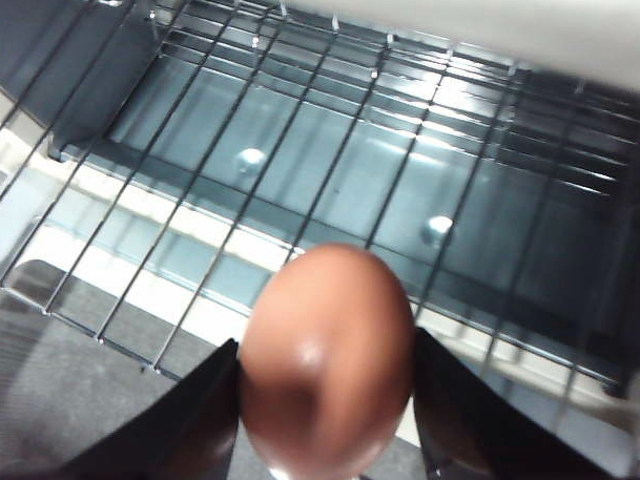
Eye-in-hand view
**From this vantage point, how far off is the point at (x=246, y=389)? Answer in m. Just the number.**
0.104

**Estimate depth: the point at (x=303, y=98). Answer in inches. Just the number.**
9.9

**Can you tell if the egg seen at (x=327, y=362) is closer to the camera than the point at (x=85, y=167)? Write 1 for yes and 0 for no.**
1

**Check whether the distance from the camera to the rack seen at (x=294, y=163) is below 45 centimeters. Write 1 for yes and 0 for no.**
1

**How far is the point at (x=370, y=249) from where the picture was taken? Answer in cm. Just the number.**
21.8

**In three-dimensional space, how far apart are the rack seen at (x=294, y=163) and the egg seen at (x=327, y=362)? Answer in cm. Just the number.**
15.8

